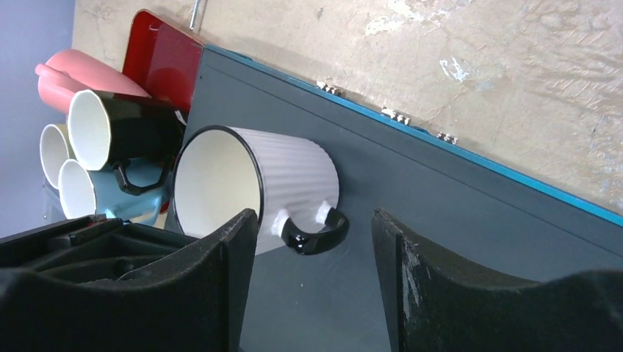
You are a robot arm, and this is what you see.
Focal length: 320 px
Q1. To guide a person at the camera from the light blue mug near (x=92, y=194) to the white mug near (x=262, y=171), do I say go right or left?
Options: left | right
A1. right

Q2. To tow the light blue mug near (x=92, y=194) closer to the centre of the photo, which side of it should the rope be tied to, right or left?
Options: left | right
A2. right

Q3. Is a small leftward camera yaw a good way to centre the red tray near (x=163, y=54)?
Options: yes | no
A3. yes

